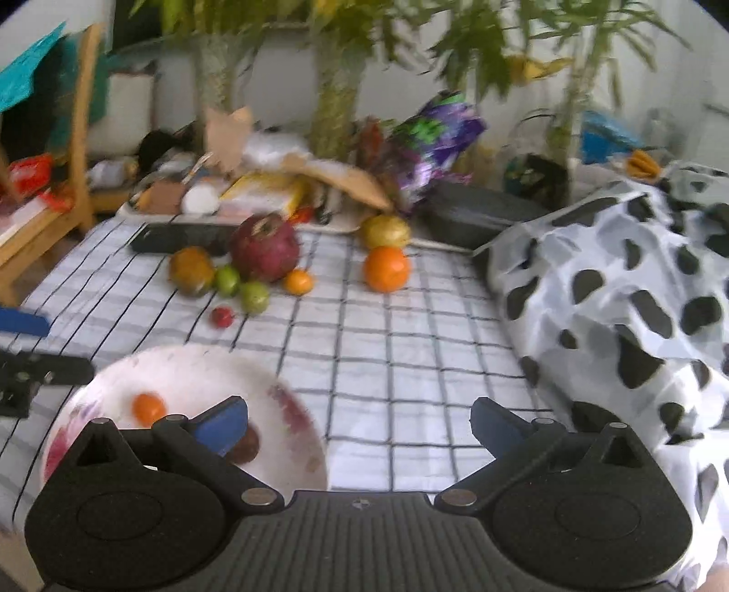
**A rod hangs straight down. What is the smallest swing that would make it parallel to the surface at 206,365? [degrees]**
44°

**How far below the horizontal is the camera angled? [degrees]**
37°

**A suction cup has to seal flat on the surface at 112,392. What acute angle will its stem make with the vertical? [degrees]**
47°

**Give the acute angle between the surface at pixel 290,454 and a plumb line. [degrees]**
57°

